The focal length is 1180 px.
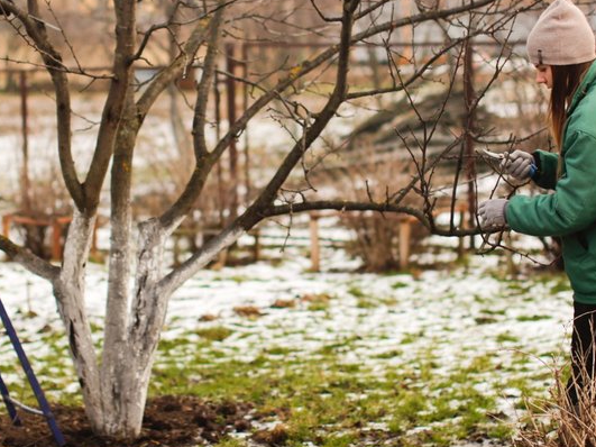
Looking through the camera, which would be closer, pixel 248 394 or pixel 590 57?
pixel 590 57

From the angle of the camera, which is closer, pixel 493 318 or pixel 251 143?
pixel 493 318

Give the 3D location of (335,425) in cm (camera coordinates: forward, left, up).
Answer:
(558, -17, -95)

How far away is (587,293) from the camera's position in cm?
362

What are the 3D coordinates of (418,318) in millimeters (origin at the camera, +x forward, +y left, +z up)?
(8442, -857, -676)

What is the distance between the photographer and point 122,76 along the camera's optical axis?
16.1ft

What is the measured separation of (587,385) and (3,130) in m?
21.4

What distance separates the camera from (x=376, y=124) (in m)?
19.4

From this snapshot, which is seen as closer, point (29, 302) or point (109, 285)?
point (109, 285)

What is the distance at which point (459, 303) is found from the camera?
8.89 metres

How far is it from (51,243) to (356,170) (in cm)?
306

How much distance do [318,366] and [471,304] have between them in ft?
7.12

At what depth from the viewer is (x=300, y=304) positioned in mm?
9144

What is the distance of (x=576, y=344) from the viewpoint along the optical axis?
3744mm

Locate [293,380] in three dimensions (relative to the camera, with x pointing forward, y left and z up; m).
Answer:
(6.61, 0.03, -0.87)

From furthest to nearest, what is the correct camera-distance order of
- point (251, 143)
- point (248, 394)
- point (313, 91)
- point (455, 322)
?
point (251, 143) > point (455, 322) > point (248, 394) > point (313, 91)

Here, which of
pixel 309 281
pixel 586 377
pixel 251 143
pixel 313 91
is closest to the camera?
pixel 586 377

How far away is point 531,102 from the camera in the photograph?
10033mm

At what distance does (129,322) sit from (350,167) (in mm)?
6059

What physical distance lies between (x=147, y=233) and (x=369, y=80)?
52.2 ft

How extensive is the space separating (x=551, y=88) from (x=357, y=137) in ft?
40.9

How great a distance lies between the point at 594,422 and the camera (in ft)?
10.9

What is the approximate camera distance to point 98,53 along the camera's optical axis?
30.3 metres
